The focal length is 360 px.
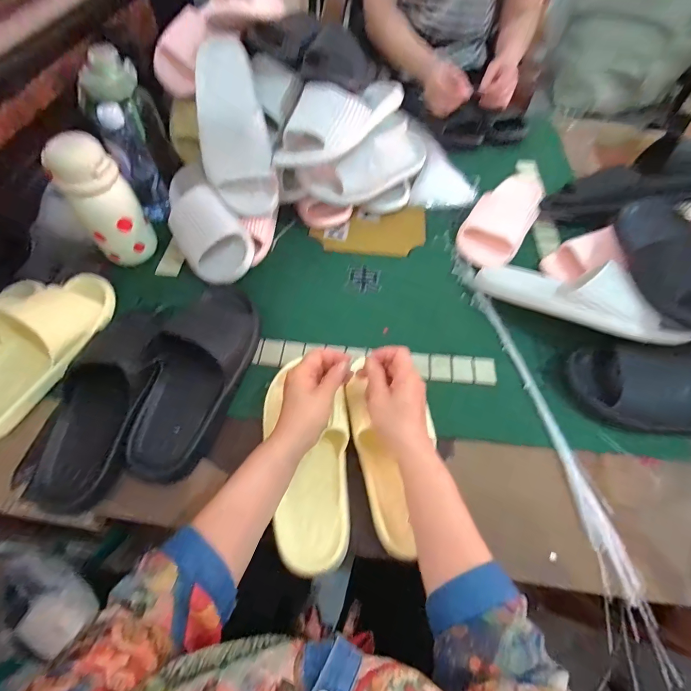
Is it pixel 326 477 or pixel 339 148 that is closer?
pixel 326 477

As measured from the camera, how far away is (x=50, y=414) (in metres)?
0.471

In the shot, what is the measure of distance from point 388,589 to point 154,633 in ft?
1.022

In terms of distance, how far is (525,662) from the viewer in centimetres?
27.1

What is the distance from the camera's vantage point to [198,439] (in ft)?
1.449

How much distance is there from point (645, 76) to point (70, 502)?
284.9 centimetres

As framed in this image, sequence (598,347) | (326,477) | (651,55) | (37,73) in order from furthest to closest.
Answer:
(651,55)
(37,73)
(598,347)
(326,477)

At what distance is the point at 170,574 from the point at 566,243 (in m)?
0.694

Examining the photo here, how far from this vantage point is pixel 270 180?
22.46 inches

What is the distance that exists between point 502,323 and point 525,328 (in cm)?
3.2

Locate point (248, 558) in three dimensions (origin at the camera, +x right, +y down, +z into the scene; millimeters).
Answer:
(-96, 211, 357)

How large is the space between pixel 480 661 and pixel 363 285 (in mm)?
482

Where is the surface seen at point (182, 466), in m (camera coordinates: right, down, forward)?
(-0.193, 0.144, 0.428)

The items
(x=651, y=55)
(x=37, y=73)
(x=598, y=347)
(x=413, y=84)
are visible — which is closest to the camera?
(x=598, y=347)

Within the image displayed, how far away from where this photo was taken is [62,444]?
429mm

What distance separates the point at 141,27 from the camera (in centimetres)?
71.5

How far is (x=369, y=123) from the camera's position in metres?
0.566

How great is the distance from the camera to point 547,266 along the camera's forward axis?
0.587 metres

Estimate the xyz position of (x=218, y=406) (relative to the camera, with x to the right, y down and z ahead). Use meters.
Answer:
(-0.162, 0.078, 0.461)

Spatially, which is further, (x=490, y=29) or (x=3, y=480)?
(x=490, y=29)

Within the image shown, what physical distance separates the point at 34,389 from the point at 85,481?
0.153 metres

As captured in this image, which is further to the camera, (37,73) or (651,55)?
(651,55)

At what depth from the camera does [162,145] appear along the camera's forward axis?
66.0 centimetres
